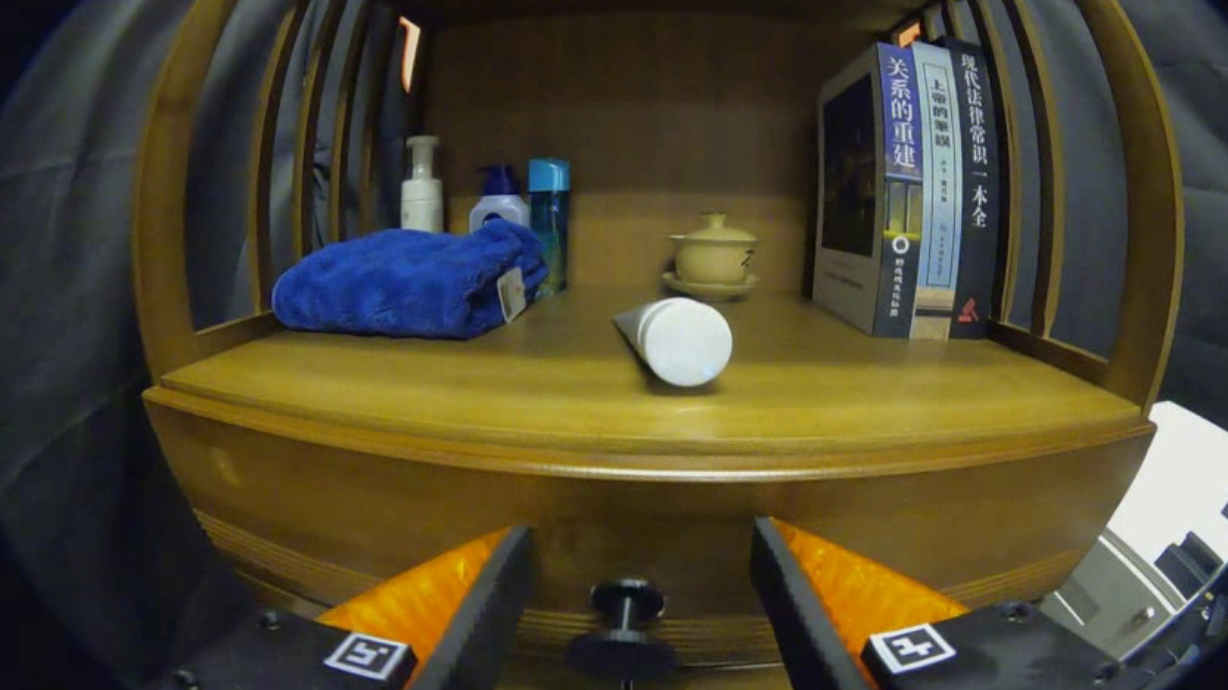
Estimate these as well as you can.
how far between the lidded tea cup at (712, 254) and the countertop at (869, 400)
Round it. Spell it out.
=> nine inches
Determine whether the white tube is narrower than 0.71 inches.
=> no
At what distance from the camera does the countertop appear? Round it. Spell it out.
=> seven inches
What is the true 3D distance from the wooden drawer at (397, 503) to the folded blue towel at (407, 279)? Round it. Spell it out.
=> six inches
